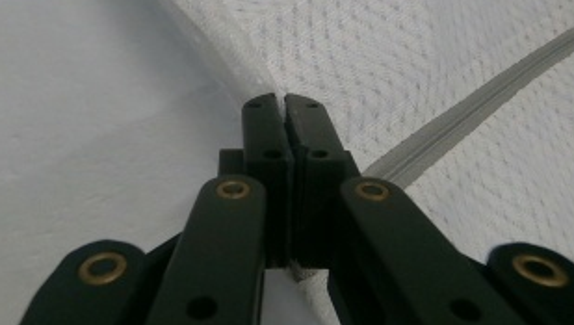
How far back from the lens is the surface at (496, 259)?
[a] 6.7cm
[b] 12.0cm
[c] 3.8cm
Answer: a
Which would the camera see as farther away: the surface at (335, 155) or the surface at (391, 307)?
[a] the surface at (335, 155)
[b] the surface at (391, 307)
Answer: a
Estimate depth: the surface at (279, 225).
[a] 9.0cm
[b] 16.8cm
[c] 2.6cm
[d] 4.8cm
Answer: a
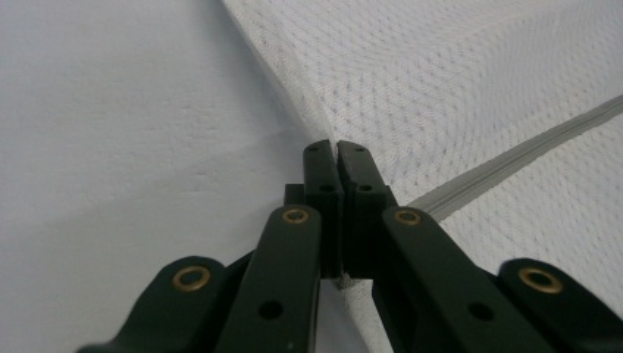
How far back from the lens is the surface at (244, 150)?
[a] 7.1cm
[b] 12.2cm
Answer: b
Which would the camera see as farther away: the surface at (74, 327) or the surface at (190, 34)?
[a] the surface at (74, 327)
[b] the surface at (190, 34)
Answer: b
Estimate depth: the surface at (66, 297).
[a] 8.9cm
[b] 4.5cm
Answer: a
